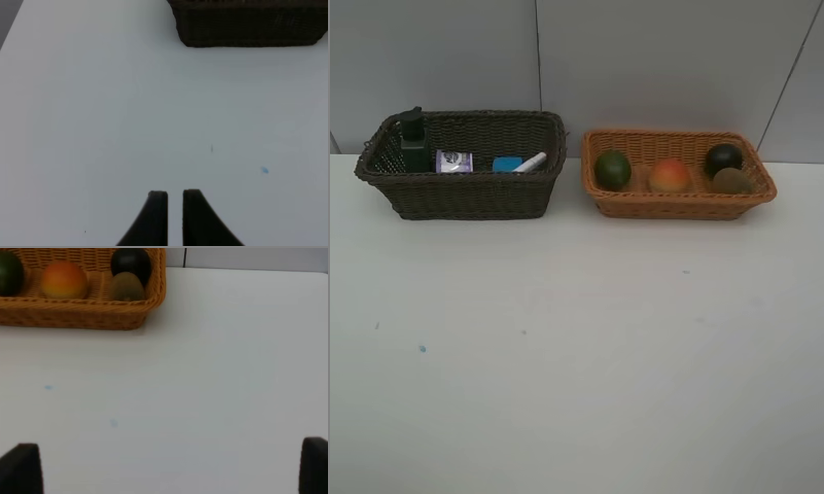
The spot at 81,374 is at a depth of 45.4 centimeters.
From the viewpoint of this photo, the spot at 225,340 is 50.3 centimeters away.
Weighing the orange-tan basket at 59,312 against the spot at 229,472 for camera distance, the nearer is the spot at 229,472.
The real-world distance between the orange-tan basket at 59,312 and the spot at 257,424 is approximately 26.9 centimeters.
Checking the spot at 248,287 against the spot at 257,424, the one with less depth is the spot at 257,424.
